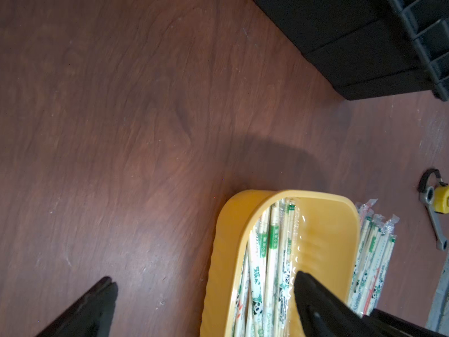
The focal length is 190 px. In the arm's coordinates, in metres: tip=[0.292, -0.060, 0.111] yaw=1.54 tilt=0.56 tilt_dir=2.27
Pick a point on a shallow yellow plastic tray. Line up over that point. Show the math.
Shallow yellow plastic tray: at (325, 256)
Where the gripper would land: (165, 215)
Gap right in the picture ≈ 0.195 m
Gap up in the picture ≈ -0.070 m
Picture right, in the arm's axes = (cos(yaw), sin(yaw)) = (cos(1.54), sin(1.54)) = (0.031, 1.000)
Picture up, in the arm's axes = (-sin(yaw), cos(yaw)) = (-1.000, 0.031)
Move = gap right × picture right + gap up × picture up = 0.195 × (0.031, 1.000) + (-0.070) × (-1.000, 0.031) = (0.076, 0.193) m
Target = tip + move = (0.292, -0.060) + (0.076, 0.193) = (0.368, 0.133) m
Length of the move = √(0.076² + 0.193²) = 0.207 m
Already lined up (within 0.02 m)? 0.207 ≥ 0.02, so no
